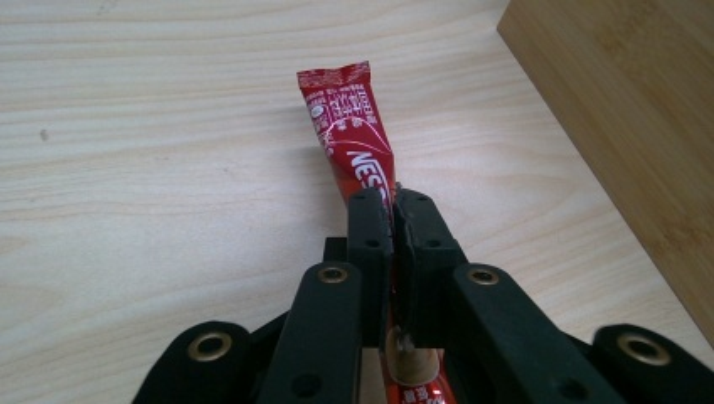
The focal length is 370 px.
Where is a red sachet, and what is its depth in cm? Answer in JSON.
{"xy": [352, 143], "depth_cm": 10.9}
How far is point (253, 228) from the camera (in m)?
0.13
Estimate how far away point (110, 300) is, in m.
0.11
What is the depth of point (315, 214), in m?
0.14
